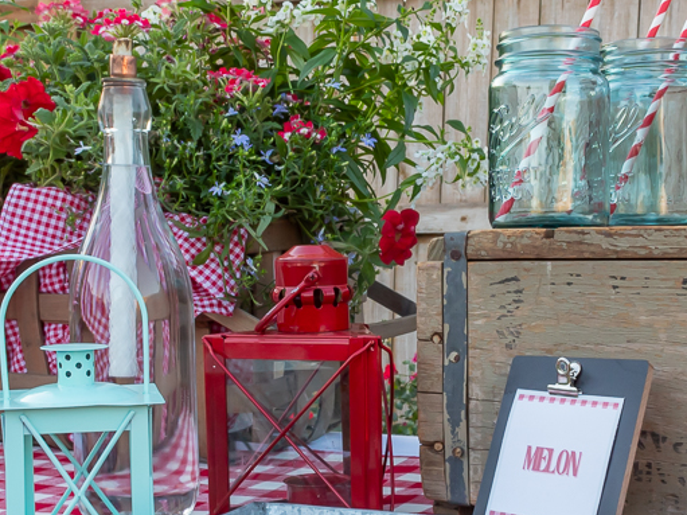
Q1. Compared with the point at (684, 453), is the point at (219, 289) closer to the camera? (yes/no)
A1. no

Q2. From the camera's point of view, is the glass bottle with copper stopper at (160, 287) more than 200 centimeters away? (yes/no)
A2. no

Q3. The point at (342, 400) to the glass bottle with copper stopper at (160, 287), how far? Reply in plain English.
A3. Roughly 15.7 centimeters in a straight line.

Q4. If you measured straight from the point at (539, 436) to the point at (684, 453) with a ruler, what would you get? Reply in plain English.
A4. They're about 10.0 centimeters apart.

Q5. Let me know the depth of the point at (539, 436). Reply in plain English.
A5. About 97.9 centimeters.

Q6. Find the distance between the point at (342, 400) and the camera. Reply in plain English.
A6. The depth is 101.4 centimeters.

